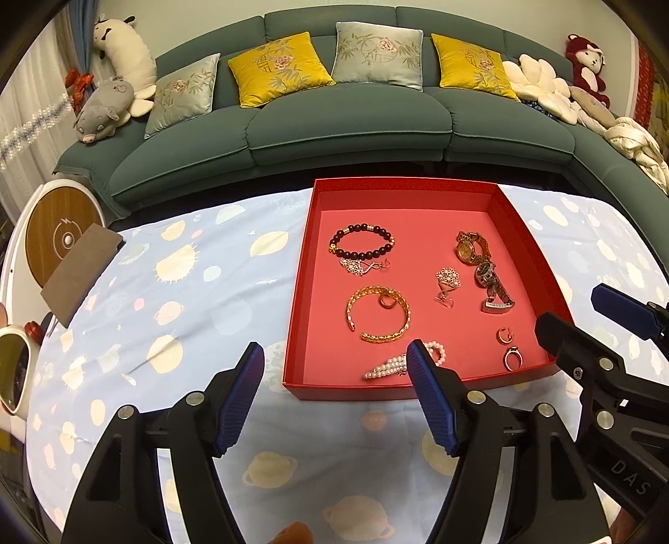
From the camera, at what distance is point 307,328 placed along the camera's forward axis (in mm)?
228

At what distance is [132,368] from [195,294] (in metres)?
0.118

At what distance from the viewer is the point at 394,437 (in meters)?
0.167

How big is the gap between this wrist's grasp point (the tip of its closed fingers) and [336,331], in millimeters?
97

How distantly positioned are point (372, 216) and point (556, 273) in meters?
0.255

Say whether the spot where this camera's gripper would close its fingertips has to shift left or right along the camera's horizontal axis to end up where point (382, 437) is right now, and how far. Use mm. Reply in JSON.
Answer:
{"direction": "right", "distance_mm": 35}

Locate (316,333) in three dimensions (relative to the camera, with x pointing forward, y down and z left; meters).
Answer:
(0.227, 0.046, 0.018)

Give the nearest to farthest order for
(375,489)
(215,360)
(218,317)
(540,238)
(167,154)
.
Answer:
(375,489) → (215,360) → (218,317) → (540,238) → (167,154)

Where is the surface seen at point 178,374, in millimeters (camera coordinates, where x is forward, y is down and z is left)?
(210, 92, 155)

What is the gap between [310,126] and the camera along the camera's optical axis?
72.0cm

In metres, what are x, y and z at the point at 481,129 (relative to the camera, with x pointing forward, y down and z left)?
(0.694, -0.538, -0.514)

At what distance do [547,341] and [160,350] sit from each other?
31.9cm

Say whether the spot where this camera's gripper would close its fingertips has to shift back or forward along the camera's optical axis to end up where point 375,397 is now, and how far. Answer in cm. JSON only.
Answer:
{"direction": "forward", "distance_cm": 4.8}

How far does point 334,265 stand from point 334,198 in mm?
100

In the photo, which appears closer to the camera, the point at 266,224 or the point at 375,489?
the point at 375,489

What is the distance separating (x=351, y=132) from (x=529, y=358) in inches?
30.63

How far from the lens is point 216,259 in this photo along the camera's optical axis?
0.300 metres

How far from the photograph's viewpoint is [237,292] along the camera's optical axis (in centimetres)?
26.3

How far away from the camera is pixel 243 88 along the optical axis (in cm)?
86.4

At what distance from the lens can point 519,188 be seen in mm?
347

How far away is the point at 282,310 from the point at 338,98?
862 mm

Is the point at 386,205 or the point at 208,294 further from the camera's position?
the point at 386,205

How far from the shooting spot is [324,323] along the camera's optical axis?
0.762 ft

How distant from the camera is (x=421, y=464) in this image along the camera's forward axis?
15.0 cm

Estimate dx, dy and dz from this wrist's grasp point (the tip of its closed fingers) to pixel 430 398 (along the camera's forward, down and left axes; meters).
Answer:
(-0.049, 0.007, -0.034)

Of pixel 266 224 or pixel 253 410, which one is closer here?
pixel 253 410

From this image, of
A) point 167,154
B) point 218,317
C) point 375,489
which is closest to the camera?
point 375,489
